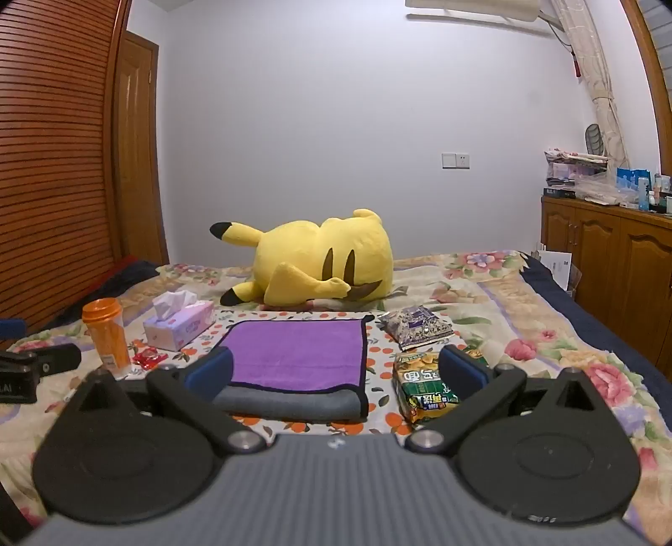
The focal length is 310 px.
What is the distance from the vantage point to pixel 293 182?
1.871m

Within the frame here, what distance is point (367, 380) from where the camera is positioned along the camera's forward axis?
18.52 inches

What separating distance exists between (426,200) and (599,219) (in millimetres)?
1033

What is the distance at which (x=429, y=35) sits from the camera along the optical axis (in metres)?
1.488

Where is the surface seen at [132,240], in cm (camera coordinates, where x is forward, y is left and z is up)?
(170.4, 133.7, 23.1)

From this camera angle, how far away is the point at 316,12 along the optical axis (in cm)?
151.4

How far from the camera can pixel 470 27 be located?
4.664ft

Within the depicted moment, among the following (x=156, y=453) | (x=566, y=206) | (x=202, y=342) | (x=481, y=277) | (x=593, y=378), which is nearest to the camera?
(x=156, y=453)

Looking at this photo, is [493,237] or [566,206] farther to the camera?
[493,237]

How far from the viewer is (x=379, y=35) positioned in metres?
1.531

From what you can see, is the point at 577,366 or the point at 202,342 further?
the point at 202,342

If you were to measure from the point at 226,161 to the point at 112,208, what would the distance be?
106.0 cm

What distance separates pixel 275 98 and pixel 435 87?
1.006 meters

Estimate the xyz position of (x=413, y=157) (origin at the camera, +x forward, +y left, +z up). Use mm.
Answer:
(1738, -456, 713)

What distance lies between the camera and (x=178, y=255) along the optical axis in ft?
6.930

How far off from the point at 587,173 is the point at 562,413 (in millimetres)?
1981

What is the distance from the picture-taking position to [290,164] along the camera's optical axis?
1.839 meters

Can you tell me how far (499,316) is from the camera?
0.679 m

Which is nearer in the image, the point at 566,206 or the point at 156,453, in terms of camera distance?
the point at 156,453

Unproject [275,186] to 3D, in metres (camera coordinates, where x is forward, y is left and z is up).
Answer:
(1.889, 0.397, 0.567)

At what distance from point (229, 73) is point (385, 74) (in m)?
1.037

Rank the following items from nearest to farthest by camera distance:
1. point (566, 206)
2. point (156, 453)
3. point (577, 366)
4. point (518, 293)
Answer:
point (156, 453) → point (577, 366) → point (518, 293) → point (566, 206)

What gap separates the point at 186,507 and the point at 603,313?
65.30 inches
